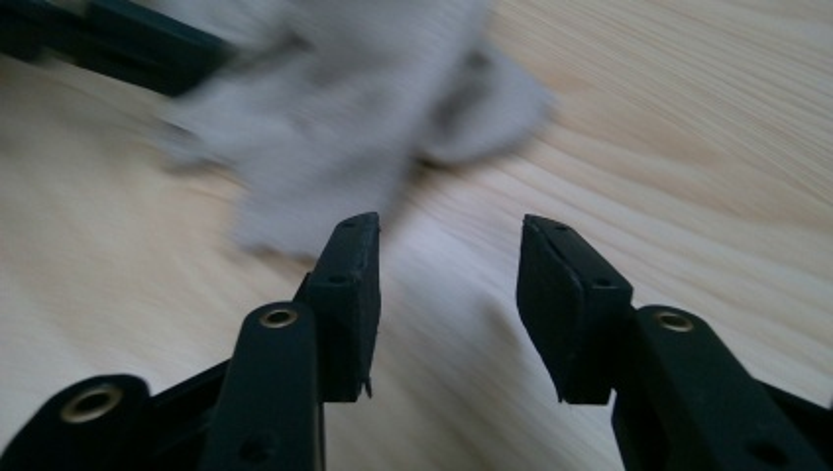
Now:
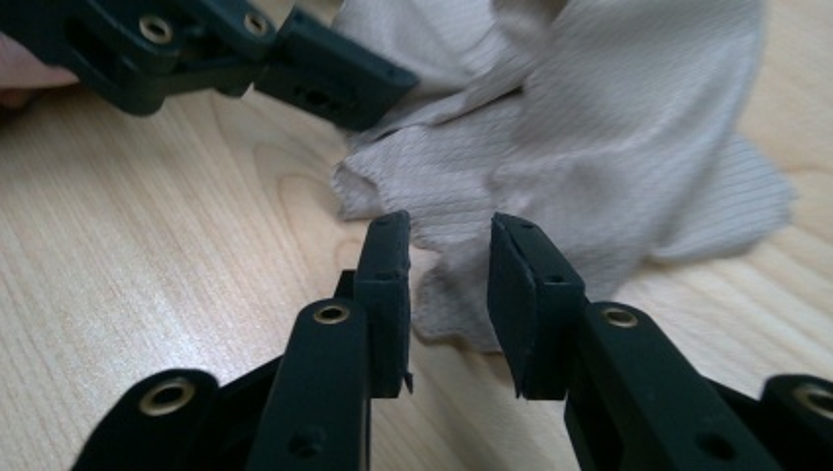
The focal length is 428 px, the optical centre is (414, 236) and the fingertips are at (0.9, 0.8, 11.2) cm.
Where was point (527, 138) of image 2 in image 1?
[324, 79]
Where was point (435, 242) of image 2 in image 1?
[249, 175]
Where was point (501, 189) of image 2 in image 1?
[310, 126]
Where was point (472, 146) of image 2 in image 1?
[279, 93]
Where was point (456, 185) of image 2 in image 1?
[271, 129]
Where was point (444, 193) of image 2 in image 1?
[262, 137]
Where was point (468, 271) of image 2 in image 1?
[279, 192]
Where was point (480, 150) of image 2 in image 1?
[286, 96]
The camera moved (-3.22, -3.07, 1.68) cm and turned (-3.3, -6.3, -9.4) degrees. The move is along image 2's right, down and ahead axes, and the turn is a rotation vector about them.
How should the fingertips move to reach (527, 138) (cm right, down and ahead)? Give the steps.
Match in image 1: (324, 79)
Lens distortion: small
Without the rotation = (324, 79) rotated by (3.3, 6.3, 9.4) degrees = (399, 44)
Disparity in x = 399 - 527 = -128 px
Pixels from centre = 399 - 414 = -15 px
Depth = (focal length · move right - pixels from centre · move ahead) / disparity = (428 · (-3.22) - (-15) · 1.68) / (-128) = (-1378.16 - (-25.2)) / (-128) = -1352.96 / (-128) = 10.6 cm
Right of the camera = (x - centre x) · depth / focal length = (527 - 414) · 10.6 / 428 = 2.8 cm
Down from the camera = (y - centre y) · depth / focal length = (138 - 236) · 10.6 / 428 = -2.4 cm
From the fingertips = (right, down, depth) - fingertips = (2.8, -2.4, 10.6) - (0.9, 0.8, 11.2) = (1.9, -3.2, -0.6) cm
Between the fingers? no
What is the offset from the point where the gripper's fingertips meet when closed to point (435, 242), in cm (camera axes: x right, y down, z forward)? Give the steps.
Match in image 1: (249, 175)
Lens distortion: small
Without the rotation = (249, 175) rotated by (3.3, 6.3, 9.4) degrees = (313, 130)
Disparity in x = 313 - 435 = -122 px
Pixels from centre = 313 - 414 = -101 px
Depth = (focal length · move right - pixels from centre · move ahead) / disparity = (428 · (-3.22) - (-101) · 1.68) / (-122) = (-1378.16 - (-169.68)) / (-122) = -1208.48 / (-122) = 9.9 cm
Right of the camera = (x - centre x) · depth / focal length = (435 - 414) · 9.9 / 428 = 0.5 cm
Down from the camera = (y - centre y) · depth / focal length = (242 - 236) · 9.9 / 428 = 0.1 cm
From the fingertips = (right, down, depth) - fingertips = (0.5, 0.1, 9.9) - (0.9, 0.8, 11.2) = (-0.4, -0.7, -1.3) cm
Between the fingers? maybe
